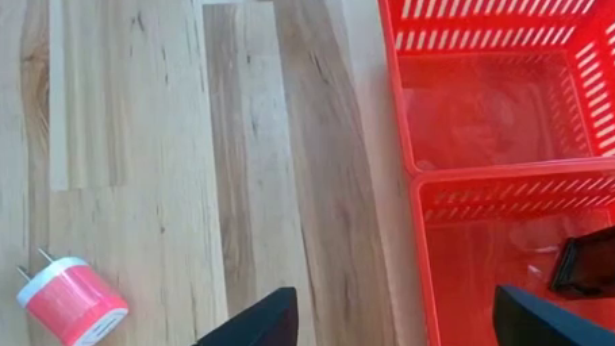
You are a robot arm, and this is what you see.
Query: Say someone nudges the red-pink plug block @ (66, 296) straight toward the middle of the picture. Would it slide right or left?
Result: right
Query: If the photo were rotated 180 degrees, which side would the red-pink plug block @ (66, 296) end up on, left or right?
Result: right
